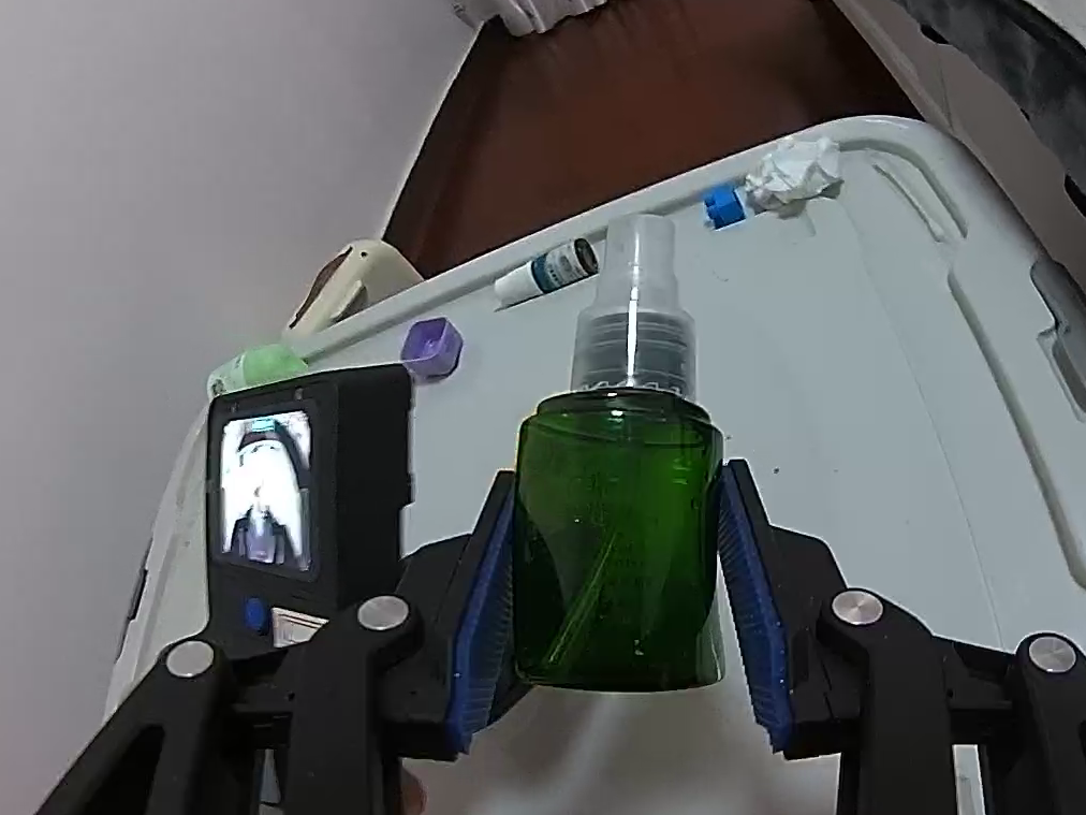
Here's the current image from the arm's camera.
Splitting the picture with one vertical line so the green bottle @ 619,456 and the tissue @ 798,171 land on different sides, which side gets the tissue @ 798,171: left or right?
Answer: right
Suppose a radar at the camera lens pinged once. Would the echo off the green bottle @ 619,456 arrive after the echo off the blue cap @ 721,205?
Answer: no
Dragging the mouse pointer from the green bottle @ 619,456 to the tissue @ 798,171 in this image, which way would it move, left or right?
Answer: right
Compared with the green bottle @ 619,456, does the blue cap @ 721,205 need the focus ring turned more toward minimum focus?
Answer: no
